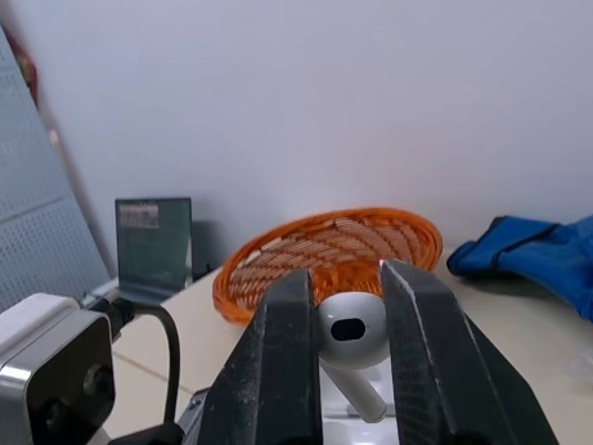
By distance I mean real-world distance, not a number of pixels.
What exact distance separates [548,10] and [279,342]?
574 millimetres

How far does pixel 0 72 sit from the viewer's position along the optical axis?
1246mm

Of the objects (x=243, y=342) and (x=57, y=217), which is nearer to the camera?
(x=243, y=342)

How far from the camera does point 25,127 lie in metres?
1.282

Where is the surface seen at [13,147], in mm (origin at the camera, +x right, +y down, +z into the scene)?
(-710, -189, 1264)

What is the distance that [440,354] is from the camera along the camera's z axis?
0.067 meters

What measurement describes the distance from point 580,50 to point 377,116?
261 mm

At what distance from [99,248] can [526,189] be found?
1.198 metres

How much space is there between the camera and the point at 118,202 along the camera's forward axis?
3.944 ft

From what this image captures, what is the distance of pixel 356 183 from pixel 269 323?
695mm

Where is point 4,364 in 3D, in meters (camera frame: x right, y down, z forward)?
(-0.086, 0.042, 0.147)

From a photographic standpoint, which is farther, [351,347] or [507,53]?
[507,53]

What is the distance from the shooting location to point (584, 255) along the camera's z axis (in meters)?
0.486

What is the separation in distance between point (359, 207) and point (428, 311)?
2.308 ft

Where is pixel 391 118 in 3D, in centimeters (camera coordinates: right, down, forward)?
(13.0, -14.1, 68.3)

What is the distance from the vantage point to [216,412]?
0.207 feet

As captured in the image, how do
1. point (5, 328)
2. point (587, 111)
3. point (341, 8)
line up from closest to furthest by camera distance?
point (5, 328), point (587, 111), point (341, 8)

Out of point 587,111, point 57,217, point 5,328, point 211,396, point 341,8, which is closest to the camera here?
point 211,396

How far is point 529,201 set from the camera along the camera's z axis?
0.606 metres

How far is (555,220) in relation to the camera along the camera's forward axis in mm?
594

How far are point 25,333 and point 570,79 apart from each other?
564mm

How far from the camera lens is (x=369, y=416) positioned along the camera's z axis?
125 mm

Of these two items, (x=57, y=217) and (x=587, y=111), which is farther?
(x=57, y=217)
